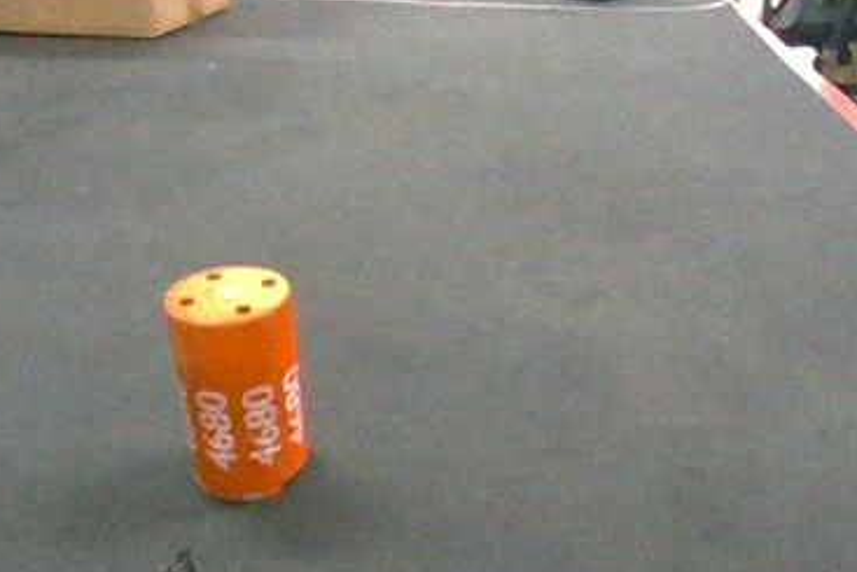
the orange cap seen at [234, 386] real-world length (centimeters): 9
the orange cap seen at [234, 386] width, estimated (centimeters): 4
